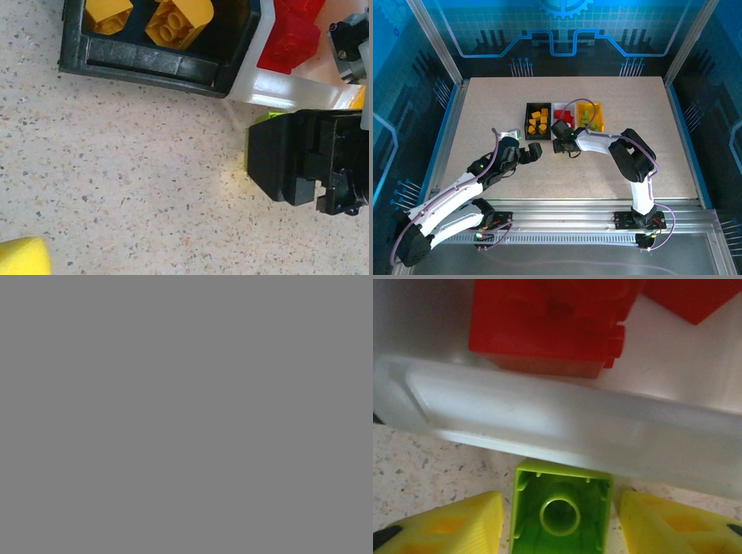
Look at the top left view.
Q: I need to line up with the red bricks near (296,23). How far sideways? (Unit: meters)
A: right: 0.063 meters
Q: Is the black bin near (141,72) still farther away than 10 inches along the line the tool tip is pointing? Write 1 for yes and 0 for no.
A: 0
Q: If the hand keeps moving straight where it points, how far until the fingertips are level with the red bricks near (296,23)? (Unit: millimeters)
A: ~206 millimeters
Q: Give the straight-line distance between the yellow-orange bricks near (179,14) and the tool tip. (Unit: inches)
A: ~7.4 inches
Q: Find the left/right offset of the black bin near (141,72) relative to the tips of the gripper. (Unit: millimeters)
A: left: 50 millimeters
